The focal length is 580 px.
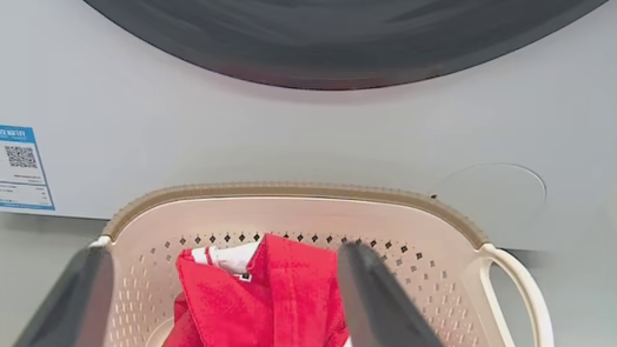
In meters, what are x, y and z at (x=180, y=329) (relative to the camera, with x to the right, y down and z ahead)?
(-0.094, 0.116, 0.420)

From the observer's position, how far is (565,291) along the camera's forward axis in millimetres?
617

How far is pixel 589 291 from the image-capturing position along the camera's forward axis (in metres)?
0.625

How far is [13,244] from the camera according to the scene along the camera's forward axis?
492 mm

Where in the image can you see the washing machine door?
(310, 44)

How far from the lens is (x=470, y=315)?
42.1 centimetres

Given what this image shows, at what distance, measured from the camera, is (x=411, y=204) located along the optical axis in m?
0.424

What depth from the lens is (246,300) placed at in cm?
39.6

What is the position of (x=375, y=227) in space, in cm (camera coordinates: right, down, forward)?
(4.7, 3.9, 43.5)

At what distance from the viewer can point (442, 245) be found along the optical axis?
1.425 ft

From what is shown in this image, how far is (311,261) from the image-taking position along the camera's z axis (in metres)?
0.398

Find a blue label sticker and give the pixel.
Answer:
(6, 165)
